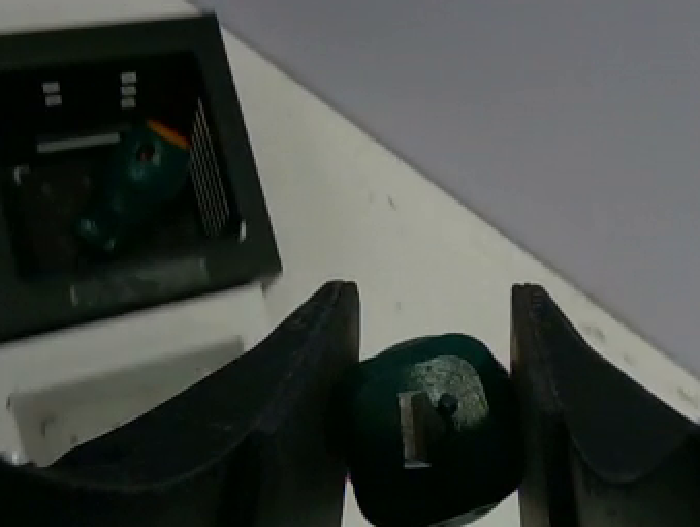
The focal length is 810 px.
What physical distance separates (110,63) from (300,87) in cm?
17.0

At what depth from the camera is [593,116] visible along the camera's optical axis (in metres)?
0.352

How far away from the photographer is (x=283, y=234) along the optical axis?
1.459 feet

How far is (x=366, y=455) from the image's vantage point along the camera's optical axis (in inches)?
4.71

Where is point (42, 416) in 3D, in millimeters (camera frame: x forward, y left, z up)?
(280, 98, -49)

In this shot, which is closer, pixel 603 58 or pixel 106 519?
pixel 106 519

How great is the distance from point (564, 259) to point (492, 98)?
0.415ft

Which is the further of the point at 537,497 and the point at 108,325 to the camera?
the point at 108,325

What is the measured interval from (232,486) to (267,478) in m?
0.012

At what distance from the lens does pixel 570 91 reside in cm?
34.7

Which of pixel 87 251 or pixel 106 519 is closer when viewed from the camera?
pixel 106 519

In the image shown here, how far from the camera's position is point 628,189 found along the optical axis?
0.379 metres

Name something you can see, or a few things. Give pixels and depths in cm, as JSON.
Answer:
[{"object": "black bin", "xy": [25, 275], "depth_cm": 28.5}, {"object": "stubby green-handled screwdriver", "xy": [434, 435], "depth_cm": 11.6}]

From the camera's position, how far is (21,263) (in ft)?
0.945

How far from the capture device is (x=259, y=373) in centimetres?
10.4

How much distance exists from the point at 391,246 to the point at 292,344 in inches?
13.58

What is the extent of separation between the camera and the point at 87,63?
0.306 meters

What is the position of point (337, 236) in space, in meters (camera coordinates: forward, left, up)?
(0.451, 0.006, 0.015)
